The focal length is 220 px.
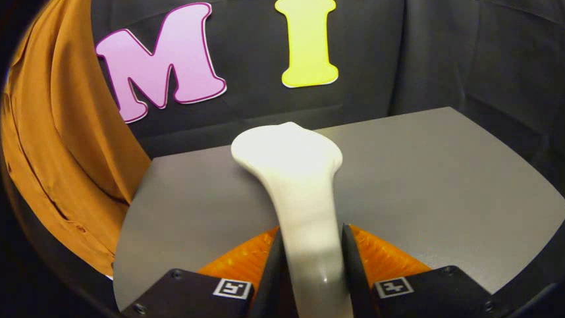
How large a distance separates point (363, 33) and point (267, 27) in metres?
0.300

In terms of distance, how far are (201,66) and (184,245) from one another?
1.715 ft

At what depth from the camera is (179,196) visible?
0.742 ft

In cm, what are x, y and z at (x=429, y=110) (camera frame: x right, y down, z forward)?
(22.6, -8.2, 27.0)

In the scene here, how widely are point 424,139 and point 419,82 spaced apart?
55.3cm

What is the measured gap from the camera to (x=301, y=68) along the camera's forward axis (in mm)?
580

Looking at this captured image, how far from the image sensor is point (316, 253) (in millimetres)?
119

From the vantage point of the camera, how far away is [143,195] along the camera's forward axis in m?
0.235

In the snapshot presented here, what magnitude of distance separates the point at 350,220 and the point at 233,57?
0.546 meters

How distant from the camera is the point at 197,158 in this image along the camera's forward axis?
10.76 inches

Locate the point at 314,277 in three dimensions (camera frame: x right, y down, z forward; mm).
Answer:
(15, 81, 108)

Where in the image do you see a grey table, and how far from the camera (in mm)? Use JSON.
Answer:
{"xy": [450, 183], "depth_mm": 172}

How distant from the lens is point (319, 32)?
507 millimetres

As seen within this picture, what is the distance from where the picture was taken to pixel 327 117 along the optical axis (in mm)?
724

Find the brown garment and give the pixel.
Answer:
(61, 143)

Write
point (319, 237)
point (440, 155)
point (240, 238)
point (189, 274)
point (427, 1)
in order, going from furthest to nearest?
point (427, 1) → point (440, 155) → point (240, 238) → point (319, 237) → point (189, 274)

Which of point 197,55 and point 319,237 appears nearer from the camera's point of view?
point 319,237

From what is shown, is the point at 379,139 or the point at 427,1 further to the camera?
the point at 427,1

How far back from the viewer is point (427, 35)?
0.463 m
